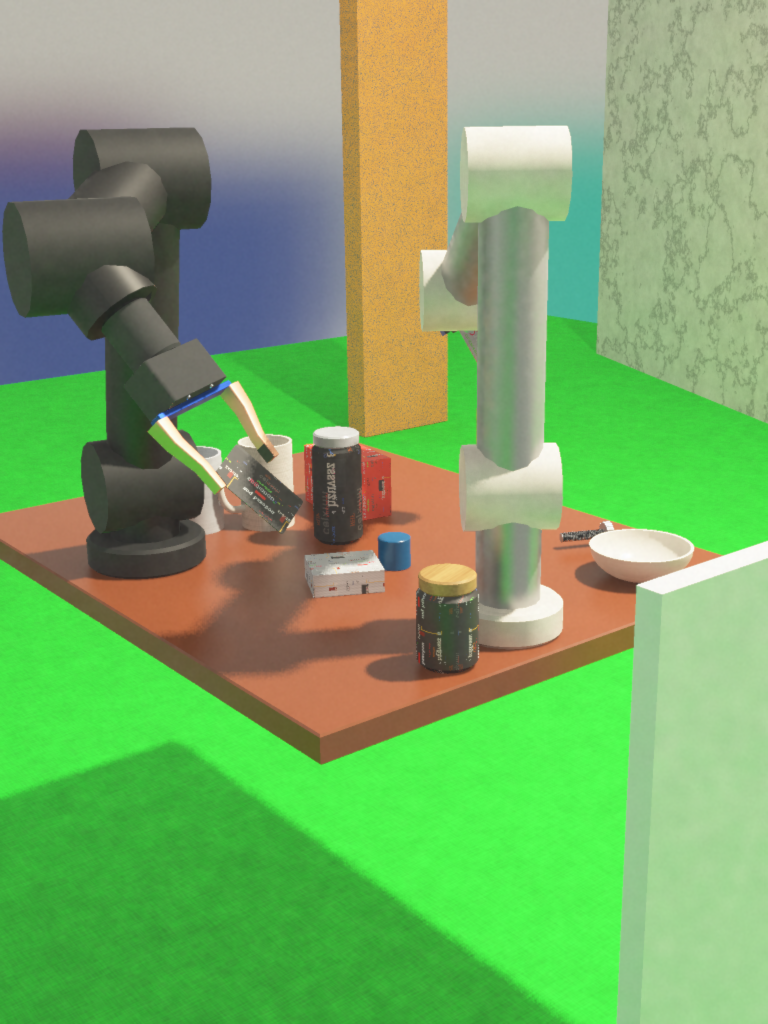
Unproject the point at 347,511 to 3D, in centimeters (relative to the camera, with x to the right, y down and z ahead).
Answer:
(-4.5, -0.1, 161.1)

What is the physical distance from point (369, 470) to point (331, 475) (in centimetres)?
12.0

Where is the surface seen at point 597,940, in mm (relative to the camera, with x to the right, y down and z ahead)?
(307, 616, 1884)

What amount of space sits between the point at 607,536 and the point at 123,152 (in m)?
0.692

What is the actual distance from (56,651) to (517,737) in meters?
1.078

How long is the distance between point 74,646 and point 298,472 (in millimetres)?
1196

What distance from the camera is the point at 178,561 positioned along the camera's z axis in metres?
1.528

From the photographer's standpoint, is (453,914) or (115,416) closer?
(115,416)

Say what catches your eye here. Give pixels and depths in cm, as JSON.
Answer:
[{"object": "bolt", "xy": [585, 533], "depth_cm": 160.1}, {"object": "jar", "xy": [337, 485], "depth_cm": 159.8}]

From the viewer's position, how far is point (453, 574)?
4.088ft

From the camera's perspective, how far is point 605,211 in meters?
6.037

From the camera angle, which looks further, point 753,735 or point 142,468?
point 142,468

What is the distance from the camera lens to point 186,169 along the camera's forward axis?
135.7 cm

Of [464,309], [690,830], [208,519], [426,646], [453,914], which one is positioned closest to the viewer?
[690,830]

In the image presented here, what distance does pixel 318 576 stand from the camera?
144.6cm

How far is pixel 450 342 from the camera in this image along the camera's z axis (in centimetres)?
661.8

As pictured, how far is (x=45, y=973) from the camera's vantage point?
1.830 metres

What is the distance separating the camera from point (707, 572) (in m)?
0.808
